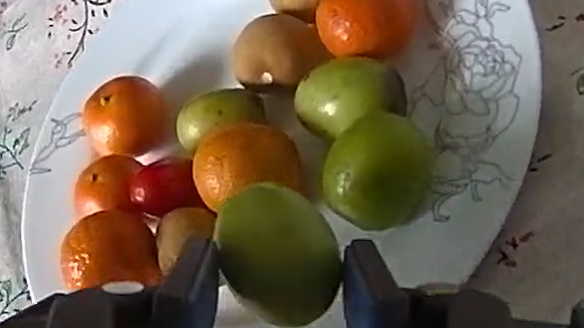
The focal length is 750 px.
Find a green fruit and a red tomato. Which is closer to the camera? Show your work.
Green fruit: pixel (377, 168), depth ≈ 19.7 cm
Red tomato: pixel (161, 186), depth ≈ 23.7 cm
Compare the depths: 19.7 < 23.7
Answer: green fruit
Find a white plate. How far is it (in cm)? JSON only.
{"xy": [473, 81], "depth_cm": 21.9}
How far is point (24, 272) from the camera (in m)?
0.288
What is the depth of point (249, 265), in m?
0.135
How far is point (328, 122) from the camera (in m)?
0.223
